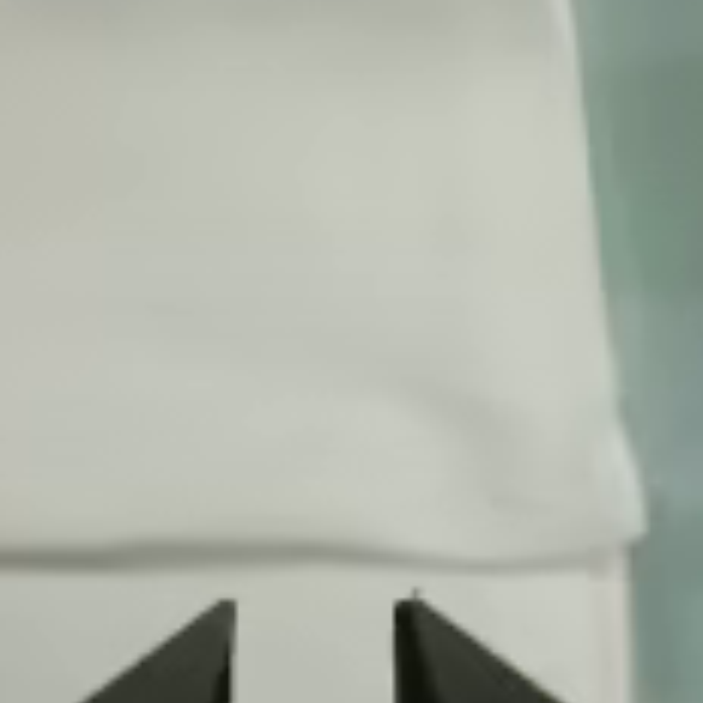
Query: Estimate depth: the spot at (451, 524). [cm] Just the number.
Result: 26.3
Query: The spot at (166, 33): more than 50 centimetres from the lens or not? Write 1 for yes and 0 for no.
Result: 0
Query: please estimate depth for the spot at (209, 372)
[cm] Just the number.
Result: 26.6
